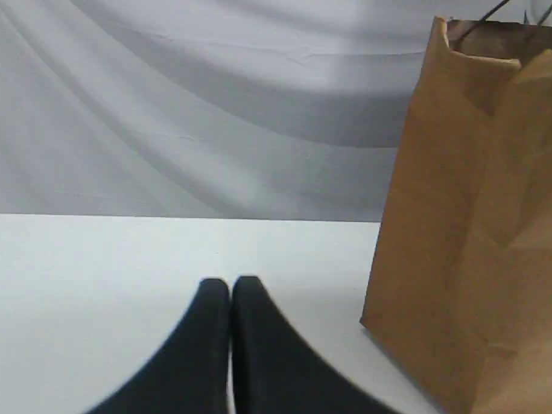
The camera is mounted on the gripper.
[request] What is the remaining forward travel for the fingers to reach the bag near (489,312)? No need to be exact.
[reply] 18 cm.
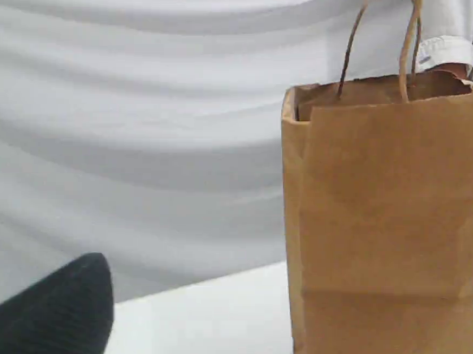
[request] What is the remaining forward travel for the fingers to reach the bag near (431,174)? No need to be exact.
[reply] 17 cm.
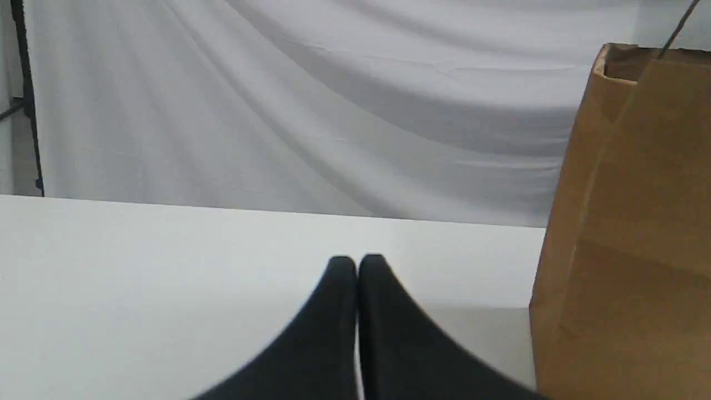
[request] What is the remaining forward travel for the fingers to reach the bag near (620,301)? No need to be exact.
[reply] 19 cm.
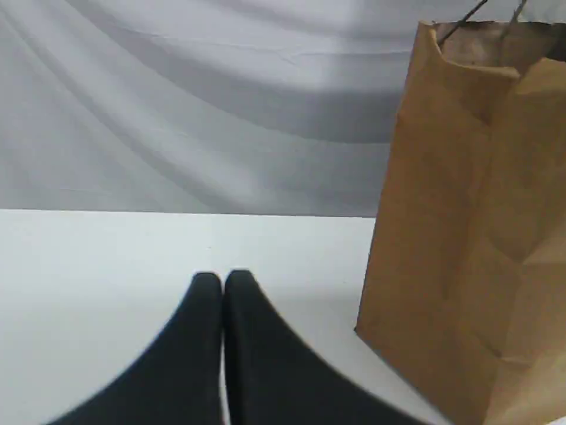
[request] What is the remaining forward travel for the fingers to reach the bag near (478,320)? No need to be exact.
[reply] 19 cm.
